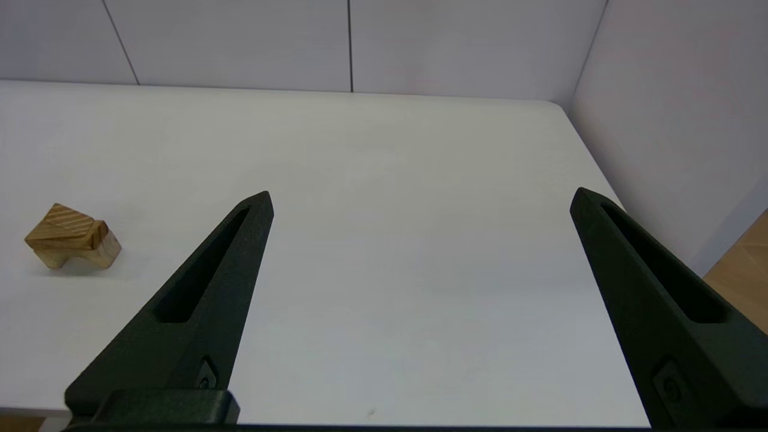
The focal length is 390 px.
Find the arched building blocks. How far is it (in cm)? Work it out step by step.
Location: (90, 255)
Edges: (44, 217), (103, 268)
Span in the image = √((103 − 44)² + (268 − 217)²) = 78 px
Physical span ≈ 7.1 cm
Distance = focal length × physical span / span in the image = 390 × 7.1 / 78 = 35.5 cm
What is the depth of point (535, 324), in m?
0.348
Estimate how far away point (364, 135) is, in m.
0.596
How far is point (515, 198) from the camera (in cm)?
48.7
